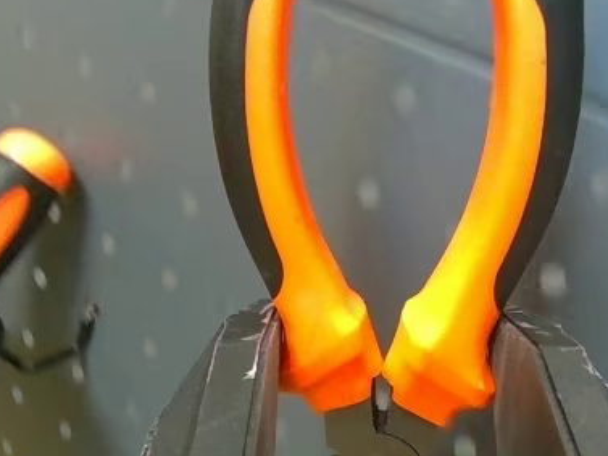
Q1. What is the depth value of the surface at 129,62?
A: 2.7 inches B: 7.4 inches C: 4.5 inches
A1. B

Q2. Out of the surface at 533,432 and the surface at 355,439, which is closer in?
A: the surface at 355,439 B: the surface at 533,432
A2. B

Q3. For this image, determine the depth of the surface at 587,107.
A: 2.6 inches B: 5.3 inches
A3. B

